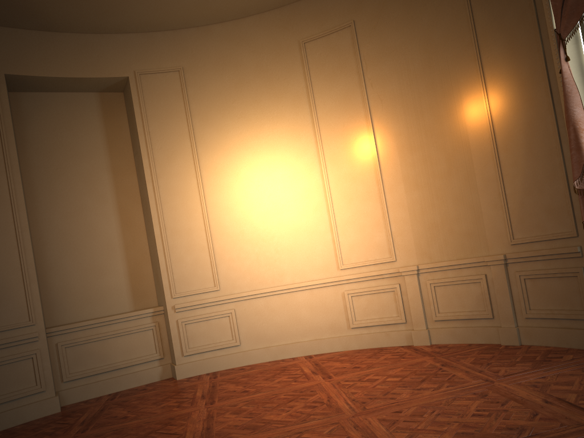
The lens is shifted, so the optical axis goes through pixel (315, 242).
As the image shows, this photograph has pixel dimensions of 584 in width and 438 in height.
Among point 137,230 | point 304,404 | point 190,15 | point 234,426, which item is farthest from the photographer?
point 137,230

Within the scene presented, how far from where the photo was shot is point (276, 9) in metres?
6.22

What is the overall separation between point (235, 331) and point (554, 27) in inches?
181

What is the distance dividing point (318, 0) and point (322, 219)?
8.59ft

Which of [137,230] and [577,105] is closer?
[577,105]

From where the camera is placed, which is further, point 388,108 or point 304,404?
point 388,108

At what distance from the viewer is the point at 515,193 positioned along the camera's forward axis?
4.75 m

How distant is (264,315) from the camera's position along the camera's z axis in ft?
20.5

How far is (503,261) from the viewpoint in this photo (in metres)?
4.88

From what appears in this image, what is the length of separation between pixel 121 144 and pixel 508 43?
4726 millimetres

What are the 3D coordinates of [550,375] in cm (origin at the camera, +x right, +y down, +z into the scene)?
(176, 100, 380)

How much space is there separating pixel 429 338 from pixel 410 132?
7.46ft

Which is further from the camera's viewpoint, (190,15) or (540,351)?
(190,15)

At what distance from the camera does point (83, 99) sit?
21.0 feet

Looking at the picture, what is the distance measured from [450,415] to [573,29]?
333cm

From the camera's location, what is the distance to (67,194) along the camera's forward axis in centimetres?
620

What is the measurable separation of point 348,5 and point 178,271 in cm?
372

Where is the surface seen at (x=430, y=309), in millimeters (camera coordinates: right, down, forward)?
(1270, 740, 5587)

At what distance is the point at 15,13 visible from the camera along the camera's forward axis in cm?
538

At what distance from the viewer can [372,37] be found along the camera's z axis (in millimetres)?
5735

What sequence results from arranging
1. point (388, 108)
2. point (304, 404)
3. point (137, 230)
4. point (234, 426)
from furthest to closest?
1. point (137, 230)
2. point (388, 108)
3. point (304, 404)
4. point (234, 426)

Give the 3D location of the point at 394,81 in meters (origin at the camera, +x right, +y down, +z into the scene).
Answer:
(0.88, -1.78, 5.61)

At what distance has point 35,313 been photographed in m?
5.42
